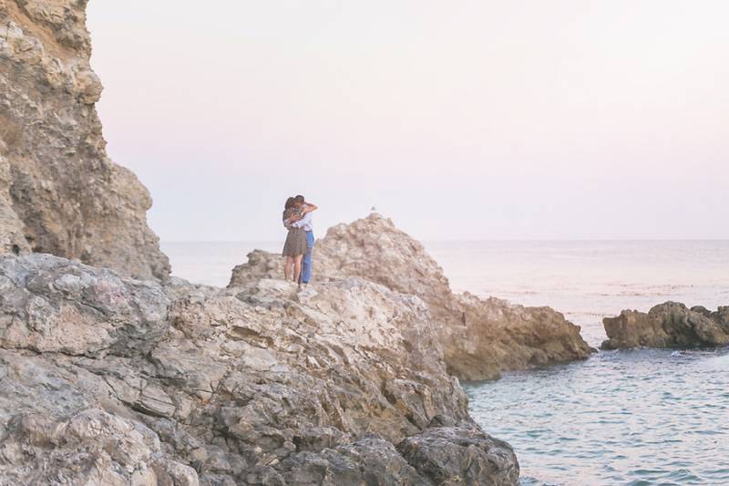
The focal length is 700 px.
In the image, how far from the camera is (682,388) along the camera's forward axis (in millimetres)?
25531

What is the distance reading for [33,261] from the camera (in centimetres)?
1072

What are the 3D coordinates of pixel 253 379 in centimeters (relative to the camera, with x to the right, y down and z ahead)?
(-184, 227, 1165)

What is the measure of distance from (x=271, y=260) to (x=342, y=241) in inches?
218

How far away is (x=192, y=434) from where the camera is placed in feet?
34.7

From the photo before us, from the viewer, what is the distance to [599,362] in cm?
3291

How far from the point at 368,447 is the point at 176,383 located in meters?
3.20

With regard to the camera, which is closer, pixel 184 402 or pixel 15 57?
pixel 184 402

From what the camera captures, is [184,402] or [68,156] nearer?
[184,402]

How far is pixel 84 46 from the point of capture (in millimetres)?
18094

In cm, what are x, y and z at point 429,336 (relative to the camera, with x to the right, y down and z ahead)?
(154, 220, 1658)

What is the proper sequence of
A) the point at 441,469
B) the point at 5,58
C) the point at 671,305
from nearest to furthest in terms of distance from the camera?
the point at 441,469 → the point at 5,58 → the point at 671,305

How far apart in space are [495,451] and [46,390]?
7.28 m

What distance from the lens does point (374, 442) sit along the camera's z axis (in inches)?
449

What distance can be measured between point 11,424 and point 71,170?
11.9 meters

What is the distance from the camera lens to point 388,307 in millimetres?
15945

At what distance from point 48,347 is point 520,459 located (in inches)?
475

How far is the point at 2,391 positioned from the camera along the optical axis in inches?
343

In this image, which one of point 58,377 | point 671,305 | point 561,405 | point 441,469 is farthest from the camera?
point 671,305

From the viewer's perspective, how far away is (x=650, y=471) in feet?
52.3

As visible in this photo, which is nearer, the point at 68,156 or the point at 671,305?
the point at 68,156

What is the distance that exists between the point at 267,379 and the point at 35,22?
11.2 metres

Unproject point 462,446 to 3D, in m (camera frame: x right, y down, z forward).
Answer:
(1.70, 3.52, 12.14)
